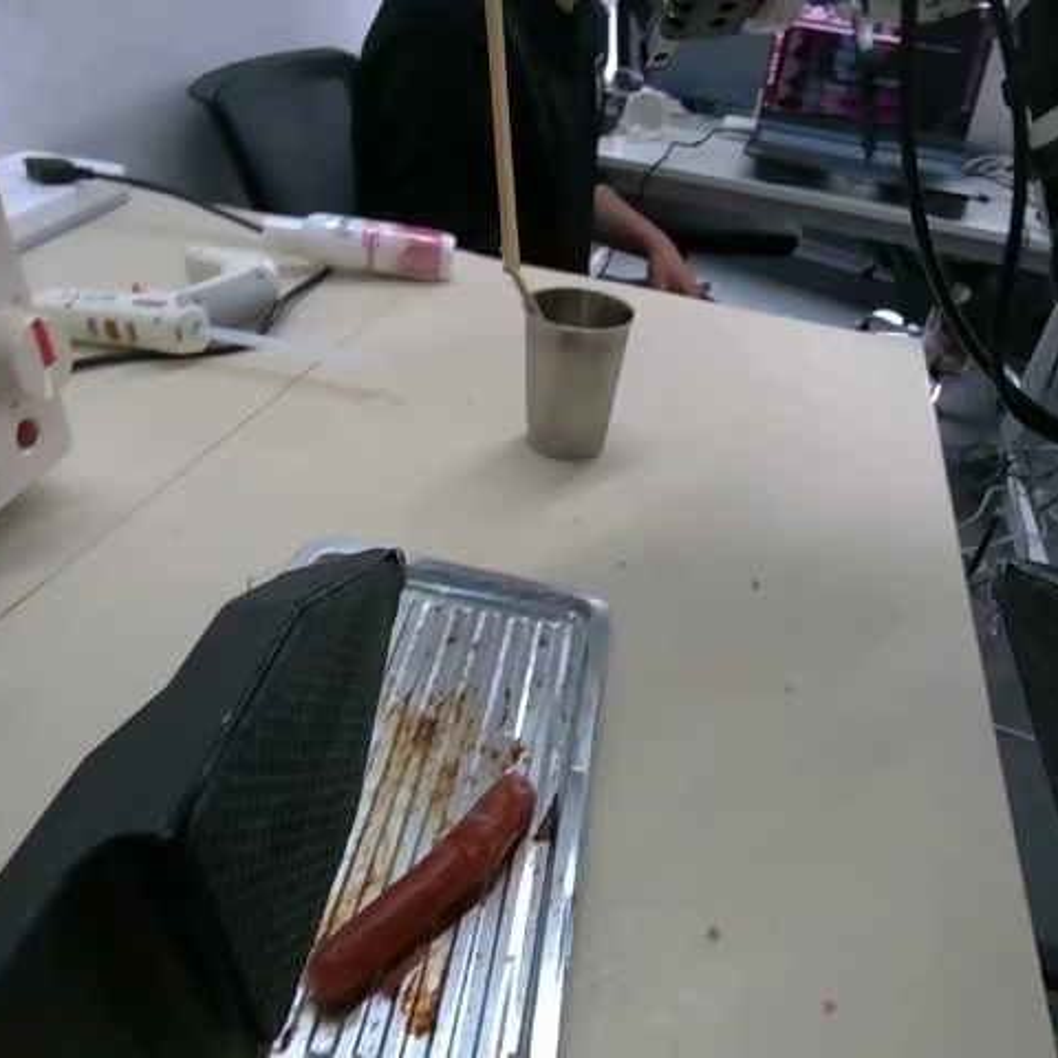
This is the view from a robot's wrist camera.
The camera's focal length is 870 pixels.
The straight-line distance between the cup at (578, 336) and the sausage at (406, 913) is 29.9 cm.
The cup at (578, 336) is roughly 4.9 cm across.
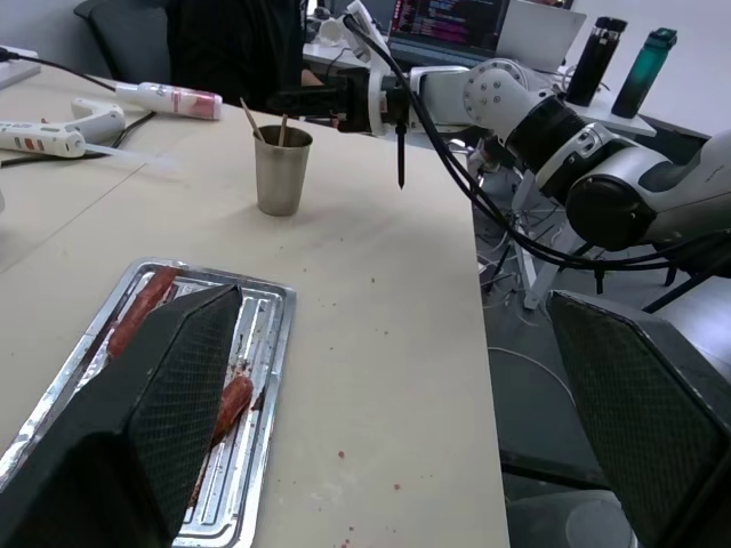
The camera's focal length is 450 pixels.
The straight-line distance between the wooden skewer at (259, 134) and the cup at (280, 164) is 3.9 cm.
